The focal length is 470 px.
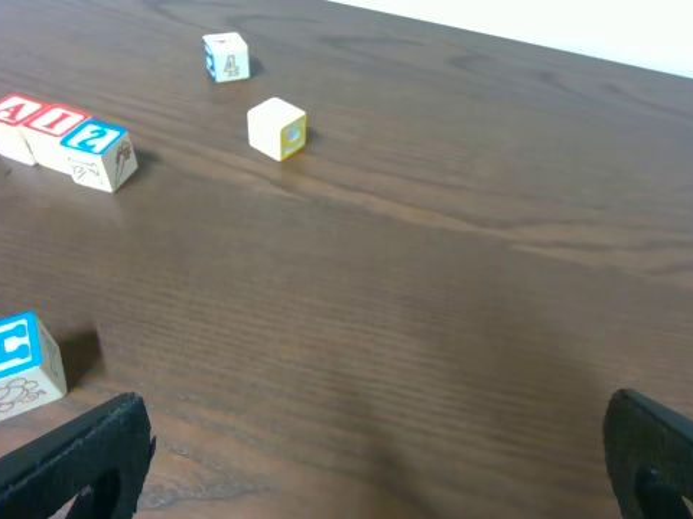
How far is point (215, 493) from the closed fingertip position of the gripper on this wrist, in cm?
13.6

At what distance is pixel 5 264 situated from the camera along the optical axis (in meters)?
0.266

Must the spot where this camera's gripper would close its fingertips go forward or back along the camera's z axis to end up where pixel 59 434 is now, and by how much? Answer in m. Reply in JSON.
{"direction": "back", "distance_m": 0.021}

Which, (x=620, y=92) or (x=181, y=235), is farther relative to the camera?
(x=620, y=92)

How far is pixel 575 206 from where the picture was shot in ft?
1.129

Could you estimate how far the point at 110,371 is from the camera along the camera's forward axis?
9.08 inches

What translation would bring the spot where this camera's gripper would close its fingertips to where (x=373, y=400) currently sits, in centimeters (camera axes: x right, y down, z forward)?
(0.9, 3.5, 13.6)

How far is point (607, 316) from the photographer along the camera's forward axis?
0.911ft

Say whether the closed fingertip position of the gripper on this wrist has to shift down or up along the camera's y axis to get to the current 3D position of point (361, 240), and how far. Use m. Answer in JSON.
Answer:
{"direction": "up", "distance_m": 0.047}

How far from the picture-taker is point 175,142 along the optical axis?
35.0 centimetres

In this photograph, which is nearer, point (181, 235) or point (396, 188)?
point (181, 235)

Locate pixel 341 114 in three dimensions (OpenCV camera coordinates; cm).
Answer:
(-0.4, -12.2, 39.5)

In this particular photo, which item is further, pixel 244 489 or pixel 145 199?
pixel 145 199

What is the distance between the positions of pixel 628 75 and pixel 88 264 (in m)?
0.558

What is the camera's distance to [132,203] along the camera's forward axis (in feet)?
0.997

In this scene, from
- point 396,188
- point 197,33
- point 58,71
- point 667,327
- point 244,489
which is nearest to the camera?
point 244,489

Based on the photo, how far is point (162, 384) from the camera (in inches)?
8.98

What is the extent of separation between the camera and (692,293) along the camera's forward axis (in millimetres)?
297

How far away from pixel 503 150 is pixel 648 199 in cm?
12.1

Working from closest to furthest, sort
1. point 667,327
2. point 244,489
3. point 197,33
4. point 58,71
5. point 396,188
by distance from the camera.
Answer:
point 244,489 < point 667,327 < point 396,188 < point 58,71 < point 197,33

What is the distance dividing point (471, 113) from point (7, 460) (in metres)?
0.417

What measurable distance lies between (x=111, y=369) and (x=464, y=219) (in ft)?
0.756

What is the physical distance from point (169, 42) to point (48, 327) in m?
0.316

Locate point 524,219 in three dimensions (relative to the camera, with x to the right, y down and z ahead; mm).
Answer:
(128, -28, 329)

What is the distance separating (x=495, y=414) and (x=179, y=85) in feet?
1.164

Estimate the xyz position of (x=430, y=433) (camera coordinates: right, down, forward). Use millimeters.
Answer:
(41, 83, 222)

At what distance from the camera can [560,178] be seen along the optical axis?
366 millimetres
